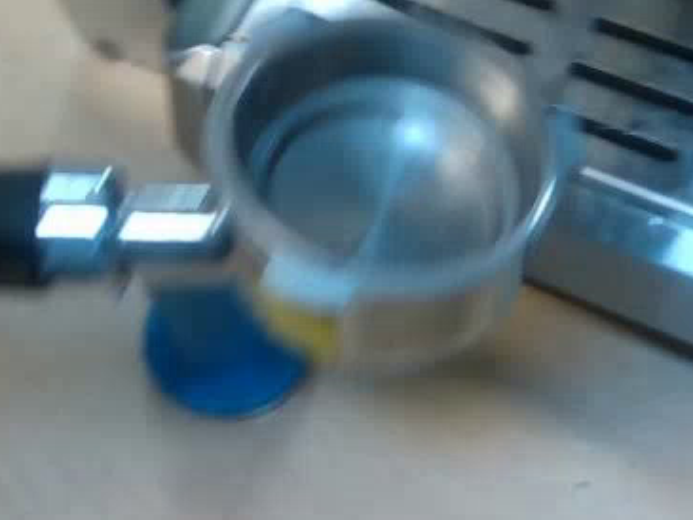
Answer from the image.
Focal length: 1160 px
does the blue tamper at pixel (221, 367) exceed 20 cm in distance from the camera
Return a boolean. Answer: true
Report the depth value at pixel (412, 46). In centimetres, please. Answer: 26.1 cm
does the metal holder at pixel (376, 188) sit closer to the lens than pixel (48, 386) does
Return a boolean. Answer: true
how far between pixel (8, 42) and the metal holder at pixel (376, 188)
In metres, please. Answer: 0.206 m
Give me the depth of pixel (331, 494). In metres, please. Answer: 0.330 m
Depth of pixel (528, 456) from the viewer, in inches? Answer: 12.9 in
